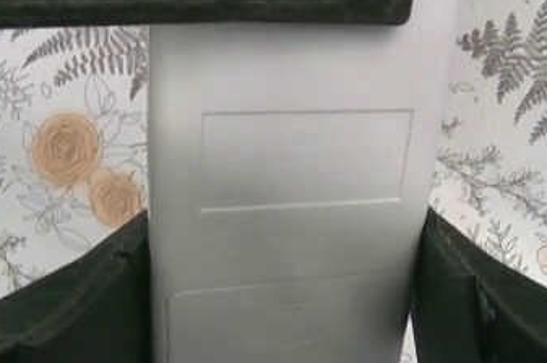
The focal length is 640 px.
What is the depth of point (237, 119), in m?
0.10
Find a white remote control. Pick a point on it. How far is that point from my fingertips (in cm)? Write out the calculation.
Where the fingertips would meet: pixel (286, 222), depth ≈ 14.9 cm
White remote control: pixel (294, 133), depth ≈ 10.8 cm
Forward = object depth − fingertip depth = 10.8 − 14.9 = -4.1 cm
Right of the fingertips ≈ 0.2 cm
Down from the fingertips ≈ -2.0 cm
Straight-line distance = √(forward² + right² + down²) = √((-4.1)² + 0.2² + (-2.0)²) = 4.6 cm
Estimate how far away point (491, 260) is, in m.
0.11
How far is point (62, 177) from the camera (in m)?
0.34
